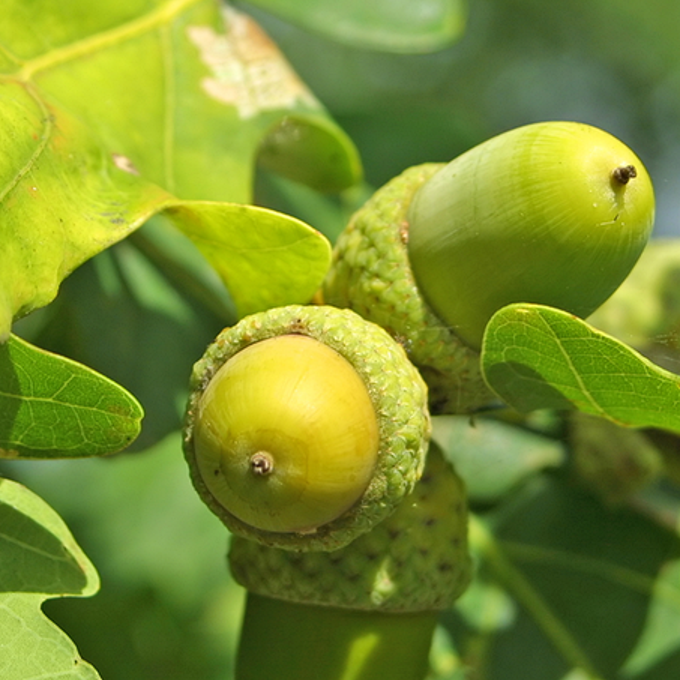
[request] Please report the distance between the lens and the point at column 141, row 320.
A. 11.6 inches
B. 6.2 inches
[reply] B
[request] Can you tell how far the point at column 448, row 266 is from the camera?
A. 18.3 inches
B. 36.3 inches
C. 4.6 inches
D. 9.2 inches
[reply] C
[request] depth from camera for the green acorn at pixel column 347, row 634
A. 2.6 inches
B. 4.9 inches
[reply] B
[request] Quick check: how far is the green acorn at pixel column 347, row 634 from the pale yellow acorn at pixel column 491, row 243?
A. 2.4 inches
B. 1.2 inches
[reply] B
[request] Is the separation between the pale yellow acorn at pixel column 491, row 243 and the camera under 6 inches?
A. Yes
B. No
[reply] A
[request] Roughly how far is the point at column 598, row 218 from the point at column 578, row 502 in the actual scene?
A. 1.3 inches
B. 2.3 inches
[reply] B
